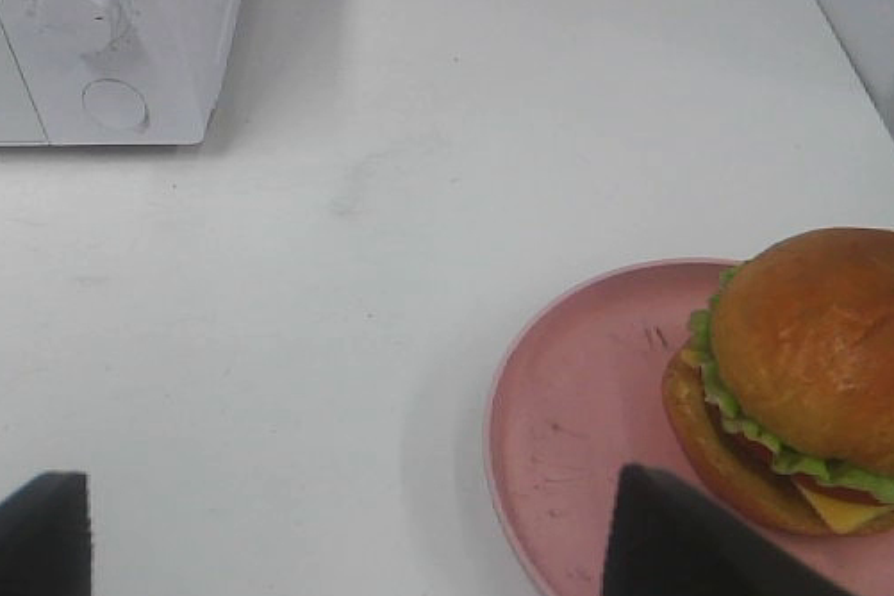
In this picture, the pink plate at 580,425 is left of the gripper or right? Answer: Right.
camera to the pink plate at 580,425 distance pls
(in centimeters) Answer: Roughly 39.9 cm.
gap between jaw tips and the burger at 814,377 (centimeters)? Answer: Roughly 25.9 cm.
